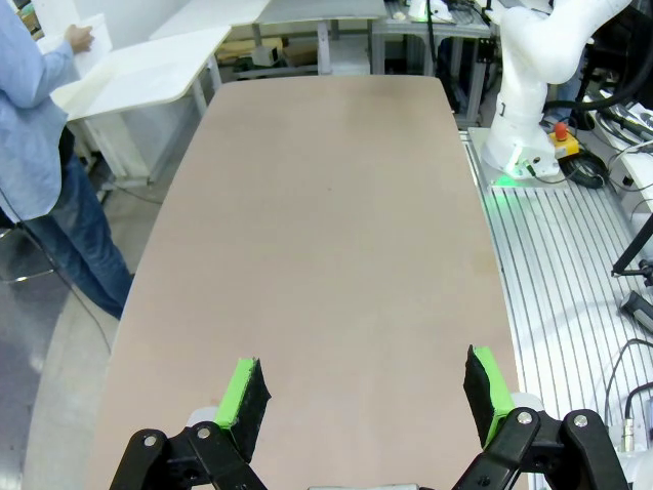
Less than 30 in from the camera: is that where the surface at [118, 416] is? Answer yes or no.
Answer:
yes
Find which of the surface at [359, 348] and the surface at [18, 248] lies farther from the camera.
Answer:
the surface at [18, 248]
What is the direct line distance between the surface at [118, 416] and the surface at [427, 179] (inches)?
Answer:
26.0 in
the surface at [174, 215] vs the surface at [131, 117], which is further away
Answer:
the surface at [131, 117]
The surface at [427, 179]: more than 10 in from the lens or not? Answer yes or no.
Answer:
yes
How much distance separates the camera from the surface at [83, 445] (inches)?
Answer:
47.0 in
